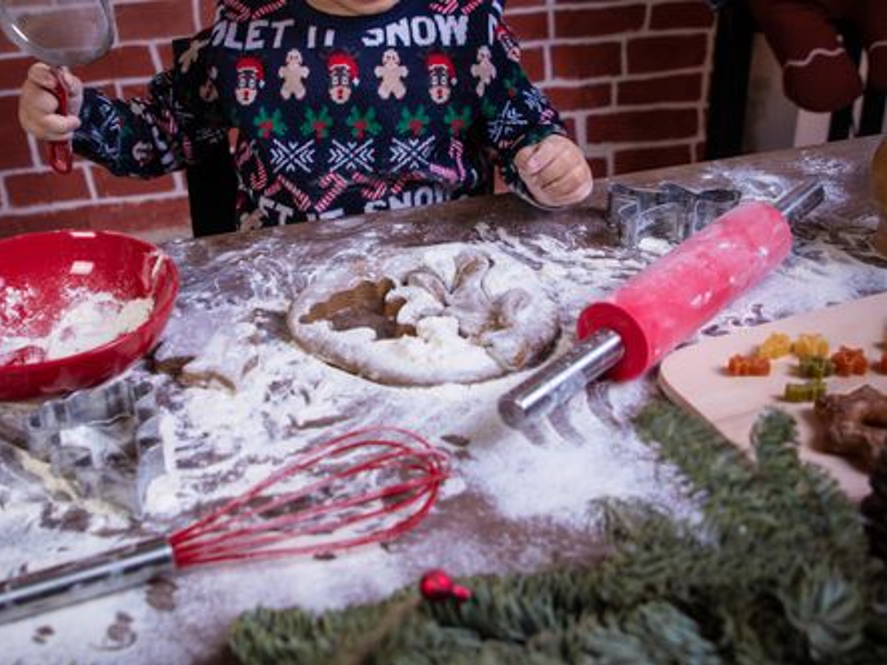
### What depth does the camera see the red mixing bowl near (x=37, y=313) at (meters)? A rough figure will do.
~0.87 m.

### Is the wire whisk near (x=245, y=527) out past 1 m from the camera? Yes or no?
No.

### Find the depth of the star shaped cookie cutter near (x=103, y=441). Give it in meters. A rough figure will do.
~0.75 m.

### Guess how far the raw cookie dough near (x=427, y=317) is from the lens. Give it in meters. A rough figure will do.
~0.83 m.

### The rolling pin near (x=667, y=301) or point (x=169, y=551), farther from camera?
The rolling pin near (x=667, y=301).

### In this picture, how far from the camera is point (x=709, y=267) (meters)? A rough figure will do.
~0.81 m.

### What's the camera's distance to point (x=343, y=497) (meters)? A rough figure will do.
~0.70 m.

### What's the camera's distance to point (x=223, y=397) (meters)? A rough figure will do.
~0.79 m.

